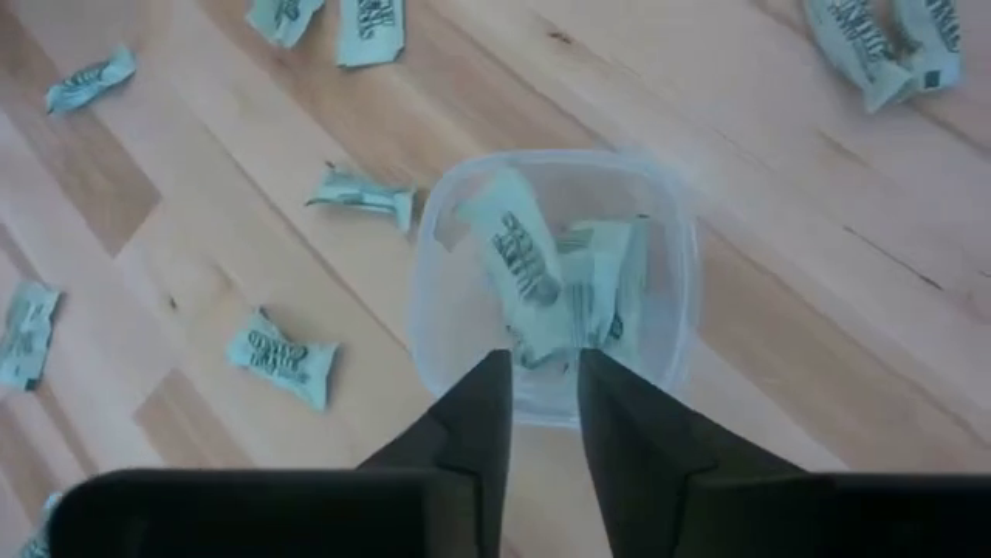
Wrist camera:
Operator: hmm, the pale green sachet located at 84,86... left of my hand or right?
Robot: Left.
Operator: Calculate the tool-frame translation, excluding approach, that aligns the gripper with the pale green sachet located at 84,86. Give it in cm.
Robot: Left: 25 centimetres, up: 6 centimetres.
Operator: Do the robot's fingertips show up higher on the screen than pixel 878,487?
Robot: Yes.
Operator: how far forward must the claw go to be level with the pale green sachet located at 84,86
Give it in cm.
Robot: Approximately 22 centimetres.
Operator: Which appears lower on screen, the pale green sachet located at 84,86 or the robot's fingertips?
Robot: The robot's fingertips.
